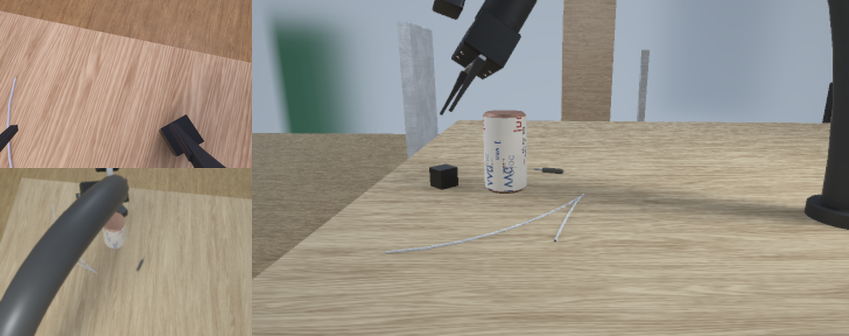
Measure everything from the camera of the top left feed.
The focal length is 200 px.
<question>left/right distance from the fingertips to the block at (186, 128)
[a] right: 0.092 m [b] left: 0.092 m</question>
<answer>a</answer>
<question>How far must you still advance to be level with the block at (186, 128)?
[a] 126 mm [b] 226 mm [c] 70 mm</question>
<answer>c</answer>
